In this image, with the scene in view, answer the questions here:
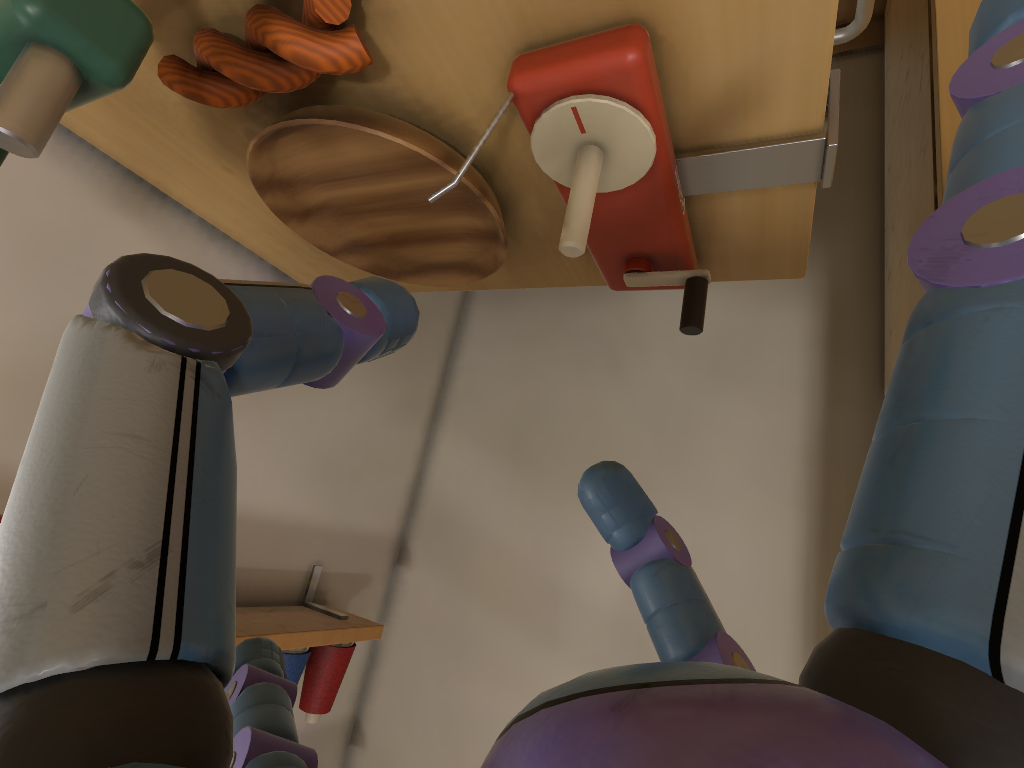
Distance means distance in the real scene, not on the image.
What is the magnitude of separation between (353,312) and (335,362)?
0.013 meters

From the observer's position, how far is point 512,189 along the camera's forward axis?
43.5 cm

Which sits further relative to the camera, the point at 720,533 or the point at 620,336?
the point at 620,336

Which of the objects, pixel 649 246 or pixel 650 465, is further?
pixel 650 465

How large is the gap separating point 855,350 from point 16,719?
919 mm

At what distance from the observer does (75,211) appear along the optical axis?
509 mm

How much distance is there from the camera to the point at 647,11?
272 mm

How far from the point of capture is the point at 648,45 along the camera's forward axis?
27.5 centimetres

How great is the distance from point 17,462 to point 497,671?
68.3 centimetres

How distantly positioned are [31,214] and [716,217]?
62.0 cm

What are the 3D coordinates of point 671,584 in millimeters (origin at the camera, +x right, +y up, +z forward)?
(50, -63, 160)

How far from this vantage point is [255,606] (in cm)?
71.3

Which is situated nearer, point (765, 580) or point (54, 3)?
point (54, 3)

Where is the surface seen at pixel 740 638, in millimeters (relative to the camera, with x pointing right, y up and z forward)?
(315, -350, 704)

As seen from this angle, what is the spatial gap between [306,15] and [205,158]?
0.845ft

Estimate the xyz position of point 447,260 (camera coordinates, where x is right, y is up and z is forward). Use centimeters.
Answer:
(-6.9, 13.2, 54.5)

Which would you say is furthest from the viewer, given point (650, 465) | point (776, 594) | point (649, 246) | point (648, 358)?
point (648, 358)

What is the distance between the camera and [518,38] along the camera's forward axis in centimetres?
30.3

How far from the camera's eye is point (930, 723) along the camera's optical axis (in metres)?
0.043

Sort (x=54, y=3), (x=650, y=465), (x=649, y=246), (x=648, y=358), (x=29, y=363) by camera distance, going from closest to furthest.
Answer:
(x=54, y=3)
(x=649, y=246)
(x=29, y=363)
(x=650, y=465)
(x=648, y=358)

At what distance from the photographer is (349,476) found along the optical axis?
2.810 feet

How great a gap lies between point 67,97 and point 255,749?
0.219m

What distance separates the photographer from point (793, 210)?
1.276 ft
